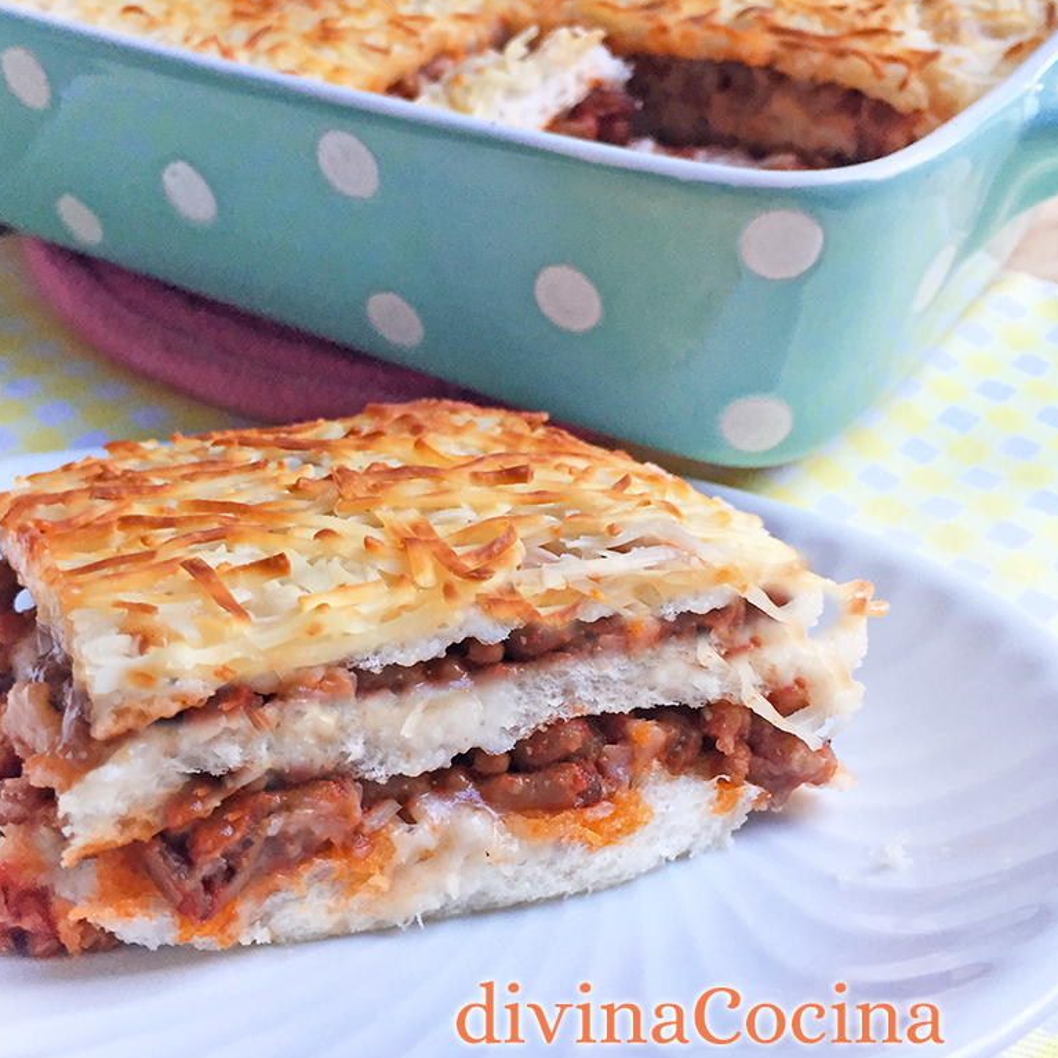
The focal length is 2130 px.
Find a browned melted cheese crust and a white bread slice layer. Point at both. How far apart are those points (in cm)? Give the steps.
Browned melted cheese crust: pixel (359, 548), depth ≈ 23.2 cm
White bread slice layer: pixel (468, 719), depth ≈ 23.8 cm
Difference in the image plane ≈ 2.3 cm
Depth difference = 23.8 - 23.2 = 0.6 cm
Total distance = √(difference in the image plane² + depth difference²) = √(2.3² + 0.6²) = 2.4 cm
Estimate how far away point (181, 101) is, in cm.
31.2
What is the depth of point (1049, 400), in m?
0.35
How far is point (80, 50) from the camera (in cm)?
31.7
